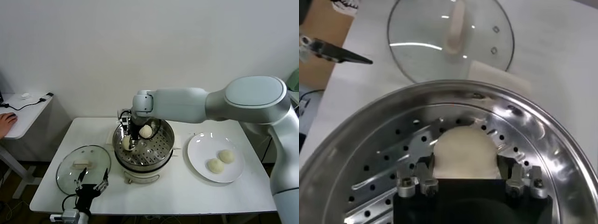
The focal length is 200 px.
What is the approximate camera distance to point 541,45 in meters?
0.47

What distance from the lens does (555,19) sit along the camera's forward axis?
19.28 inches

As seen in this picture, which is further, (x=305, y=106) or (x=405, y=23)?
(x=305, y=106)

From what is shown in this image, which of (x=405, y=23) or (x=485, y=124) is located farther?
(x=405, y=23)

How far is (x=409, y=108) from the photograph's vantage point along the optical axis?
0.802 feet

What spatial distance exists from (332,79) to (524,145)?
378 mm

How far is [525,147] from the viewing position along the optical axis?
0.816ft

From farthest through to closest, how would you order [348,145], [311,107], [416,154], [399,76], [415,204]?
1. [311,107]
2. [399,76]
3. [416,154]
4. [348,145]
5. [415,204]

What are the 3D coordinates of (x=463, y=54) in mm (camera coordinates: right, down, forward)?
(34, -127, 441)

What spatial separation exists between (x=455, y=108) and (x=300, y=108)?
3.028 ft

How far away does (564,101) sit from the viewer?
1.466ft

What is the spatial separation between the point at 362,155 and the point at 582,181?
0.24m

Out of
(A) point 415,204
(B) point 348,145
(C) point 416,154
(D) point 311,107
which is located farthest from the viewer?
(D) point 311,107

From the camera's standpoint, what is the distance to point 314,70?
1.08 meters

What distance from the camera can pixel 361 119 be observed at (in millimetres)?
189

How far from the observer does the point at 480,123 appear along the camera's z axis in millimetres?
262

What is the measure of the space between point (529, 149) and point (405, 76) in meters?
0.28

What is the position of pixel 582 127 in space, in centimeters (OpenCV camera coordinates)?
(30.7, 3.5, 43.9)

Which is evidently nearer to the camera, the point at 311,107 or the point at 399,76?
the point at 399,76

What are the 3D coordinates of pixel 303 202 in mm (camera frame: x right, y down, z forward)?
(-122, 76, 171)

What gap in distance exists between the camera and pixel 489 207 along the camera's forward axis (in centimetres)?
12.6

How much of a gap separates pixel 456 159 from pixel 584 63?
1.462 feet
